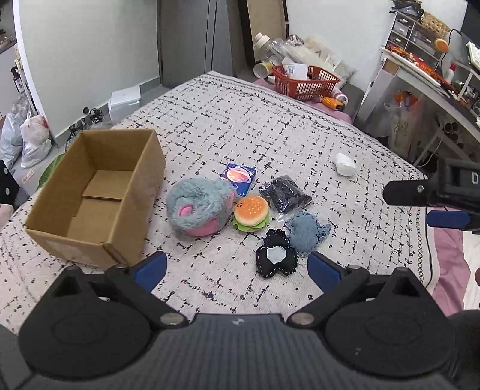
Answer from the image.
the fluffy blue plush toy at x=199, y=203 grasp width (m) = 0.086
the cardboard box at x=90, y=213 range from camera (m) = 0.315
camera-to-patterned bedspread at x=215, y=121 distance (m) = 0.475
